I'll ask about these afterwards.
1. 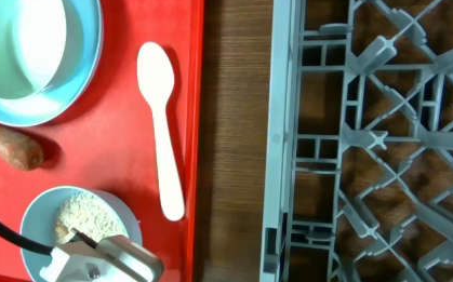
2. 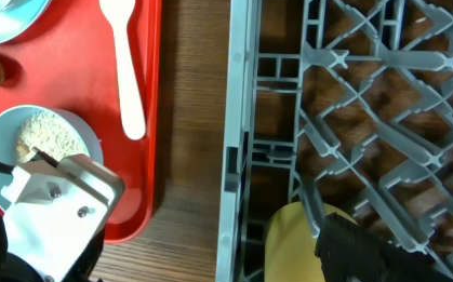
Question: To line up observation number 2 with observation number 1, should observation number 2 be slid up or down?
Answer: down

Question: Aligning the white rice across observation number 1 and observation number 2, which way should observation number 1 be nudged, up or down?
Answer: up

